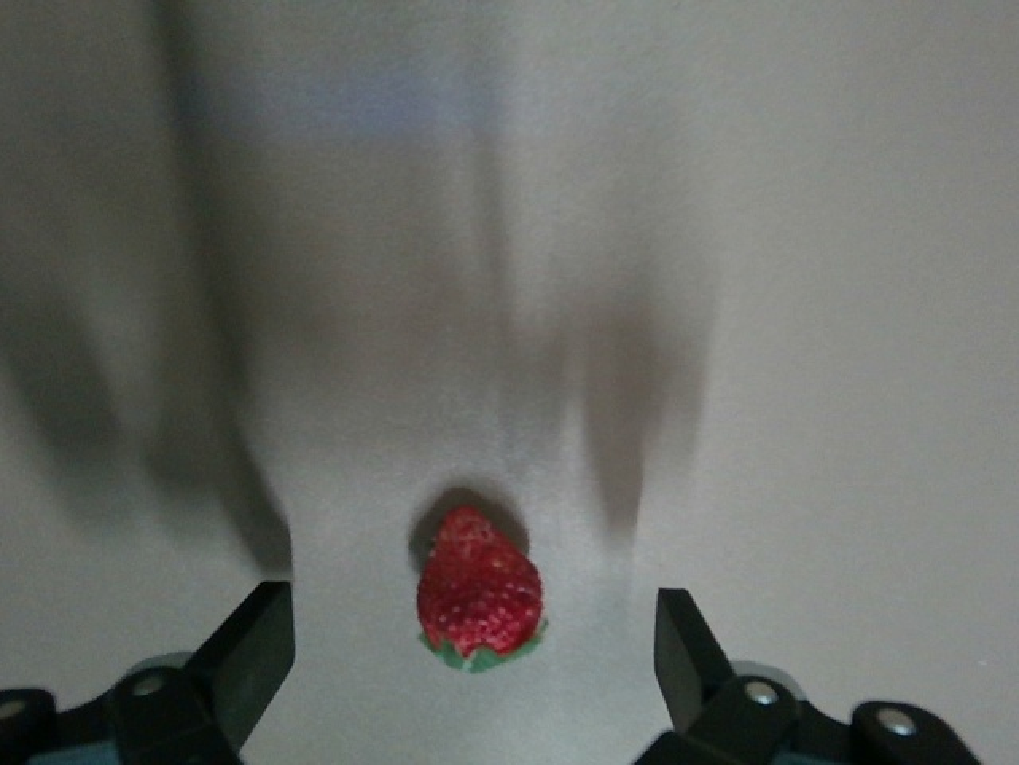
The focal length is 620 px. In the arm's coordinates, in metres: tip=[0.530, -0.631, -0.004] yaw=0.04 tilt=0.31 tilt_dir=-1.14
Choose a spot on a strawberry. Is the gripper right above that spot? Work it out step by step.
Strawberry: pixel (480, 590)
Where the gripper would land: (475, 616)
Error right in the image ≈ 0.001 m
Error up in the image ≈ 0.027 m
Image right, in the arm's axes = (cos(yaw), sin(yaw)) = (cos(0.04), sin(0.04)) = (0.999, 0.040)
Image up, in the arm's axes = (-sin(yaw), cos(yaw)) = (-0.040, 0.999)
Move = error right · image right + error up · image up = 0.001 · (0.999, 0.040) + 0.027 · (-0.040, 0.999) = (0.000, 0.027) m
Target = tip + move = (0.530, -0.631) + (0.000, 0.027) = (0.530, -0.604) m
Length of the move = √(0.000² + 0.027²) = 0.027 m
Lined up (within 0.02 m)? 0.027 ≥ 0.02, so no
